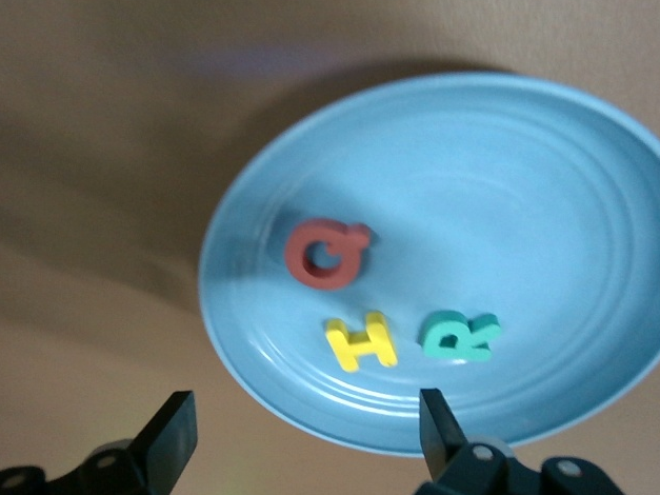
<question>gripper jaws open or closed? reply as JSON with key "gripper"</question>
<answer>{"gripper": "open"}</answer>
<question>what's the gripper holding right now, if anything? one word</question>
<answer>Nothing</answer>
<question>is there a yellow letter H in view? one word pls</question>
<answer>Yes</answer>
<question>Which is further off, the spot at (625,224) or the spot at (34,417)?</question>
<answer>The spot at (34,417).</answer>
